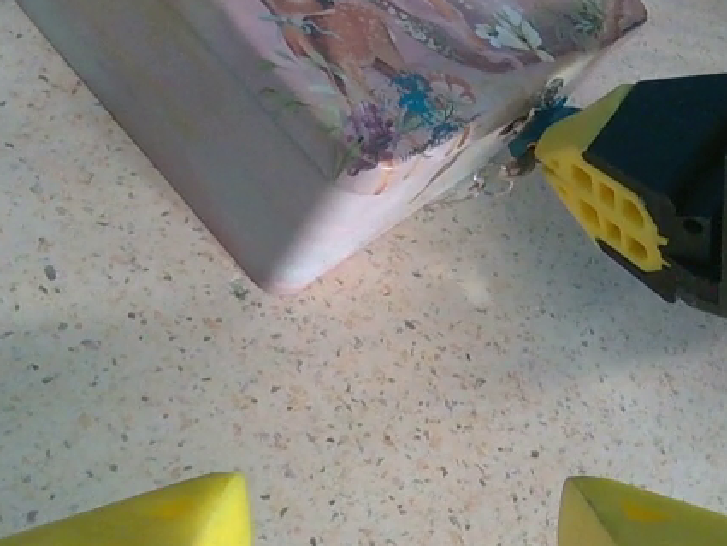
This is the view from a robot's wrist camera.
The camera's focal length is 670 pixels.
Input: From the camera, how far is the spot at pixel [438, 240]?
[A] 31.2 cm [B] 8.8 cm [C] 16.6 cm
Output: A
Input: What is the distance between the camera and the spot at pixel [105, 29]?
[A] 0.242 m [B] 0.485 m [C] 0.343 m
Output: A
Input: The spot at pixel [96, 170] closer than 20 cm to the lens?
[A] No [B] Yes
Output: A
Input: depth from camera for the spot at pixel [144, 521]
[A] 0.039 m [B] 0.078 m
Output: B
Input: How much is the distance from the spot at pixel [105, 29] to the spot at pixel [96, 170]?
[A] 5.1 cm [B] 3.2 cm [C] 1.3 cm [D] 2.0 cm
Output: A
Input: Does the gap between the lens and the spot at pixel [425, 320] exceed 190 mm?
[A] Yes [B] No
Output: A
